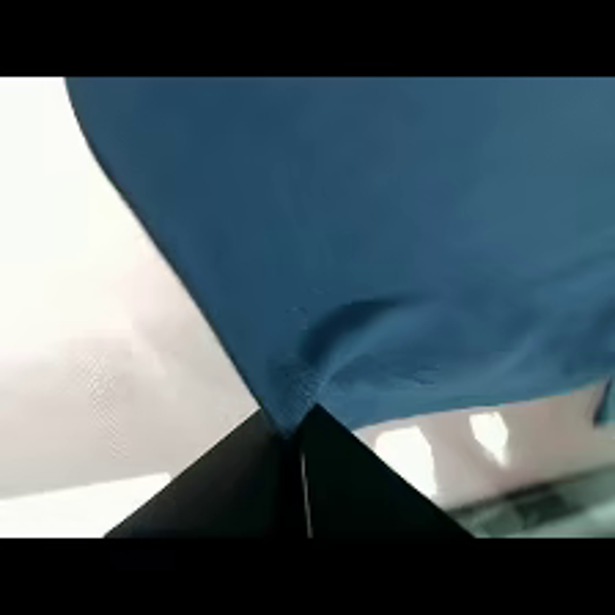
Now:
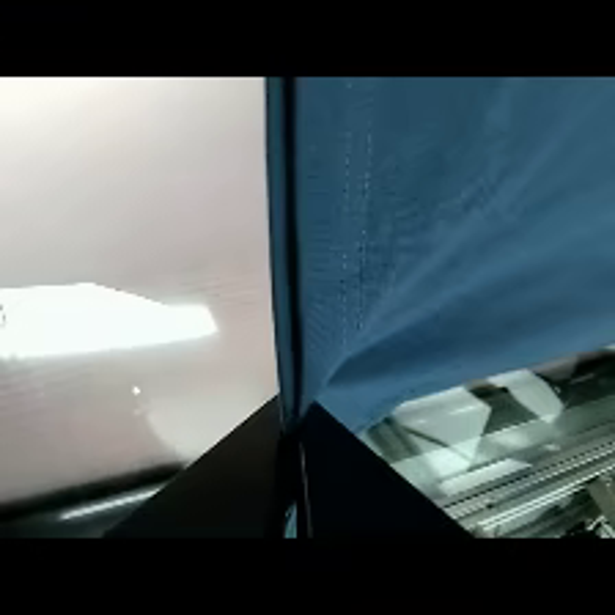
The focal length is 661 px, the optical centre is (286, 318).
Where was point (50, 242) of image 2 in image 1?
out of view
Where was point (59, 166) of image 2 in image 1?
out of view
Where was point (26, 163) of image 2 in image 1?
out of view
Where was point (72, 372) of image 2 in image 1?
out of view
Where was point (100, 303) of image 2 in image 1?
out of view
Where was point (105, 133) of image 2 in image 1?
out of view
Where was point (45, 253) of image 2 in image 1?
out of view
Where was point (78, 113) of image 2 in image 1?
out of view
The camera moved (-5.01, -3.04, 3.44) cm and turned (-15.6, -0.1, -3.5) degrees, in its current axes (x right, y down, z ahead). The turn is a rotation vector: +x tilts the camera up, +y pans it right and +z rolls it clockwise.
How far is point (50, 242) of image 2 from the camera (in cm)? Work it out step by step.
Same point in image 1: out of view, so can't triangulate
Estimated depth ≈ 17.2 cm
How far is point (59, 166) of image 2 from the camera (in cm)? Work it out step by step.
Same point in image 1: out of view, so can't triangulate
Estimated depth ≈ 15.8 cm
